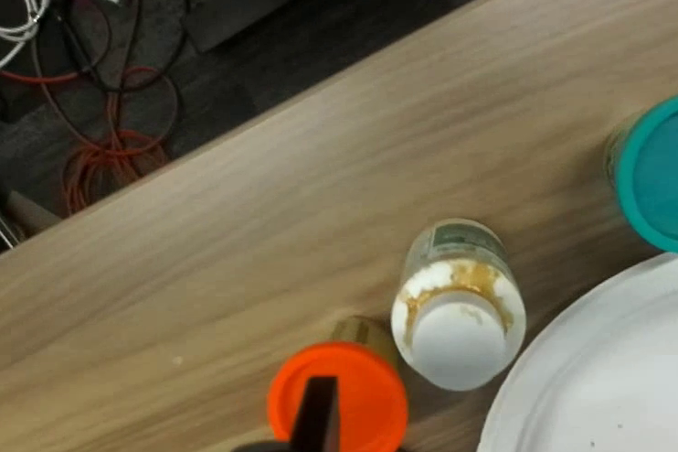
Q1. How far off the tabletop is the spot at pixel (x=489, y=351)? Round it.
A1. around 10 cm

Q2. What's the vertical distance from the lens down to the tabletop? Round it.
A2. around 27 cm

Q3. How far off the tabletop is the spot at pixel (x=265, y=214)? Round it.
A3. around 0 cm

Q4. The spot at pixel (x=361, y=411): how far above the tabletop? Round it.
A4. around 5 cm

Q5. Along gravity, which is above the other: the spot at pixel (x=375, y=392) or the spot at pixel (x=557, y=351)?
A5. the spot at pixel (x=375, y=392)

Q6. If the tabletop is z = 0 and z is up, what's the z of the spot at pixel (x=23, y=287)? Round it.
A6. around 0 cm

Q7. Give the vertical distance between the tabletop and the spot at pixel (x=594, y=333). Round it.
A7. around 2 cm

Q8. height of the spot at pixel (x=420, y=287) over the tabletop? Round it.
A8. around 8 cm

